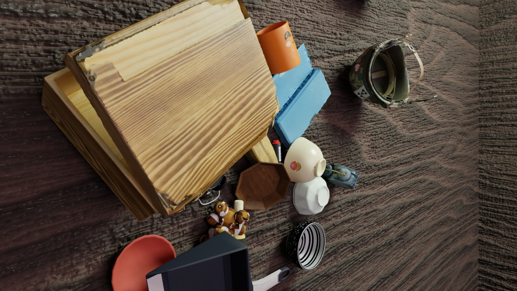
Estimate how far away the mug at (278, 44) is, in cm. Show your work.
Endpoints: (270, 24), (288, 70)
True size ≈ 11.5 cm
Size in pixels = √((288 - 270)² + (70 - 24)²) = 49 px
Focal length ≈ 370 px
Distance from the camera = focal length · true size / size in pixels = 370 · 11.5 / 49 = 86.8 cm
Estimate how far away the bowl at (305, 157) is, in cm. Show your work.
Endpoints: (301, 136), (301, 182)
True size ≈ 11.5 cm
Size in pixels = 182 - 136 = 46 px
Distance from the camera = focal length · true size / size in pixels = 370 · 11.5 / 46 = 92.5 cm
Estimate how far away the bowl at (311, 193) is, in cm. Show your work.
Endpoints: (316, 177), (316, 214)
True size ≈ 9.8 cm
Size in pixels = 214 - 177 = 37 px
Distance from the camera = focal length · true size / size in pixels = 370 · 9.8 / 37 = 98.0 cm
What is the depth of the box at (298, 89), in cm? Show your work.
Endpoints: (303, 44), (286, 147)
True size ≈ 26.9 cm
Size in pixels = √((303 - 286)² + (147 - 44)²) = 104 px
Distance from the camera = focal length · true size / size in pixels = 370 · 26.9 / 104 = 95.7 cm
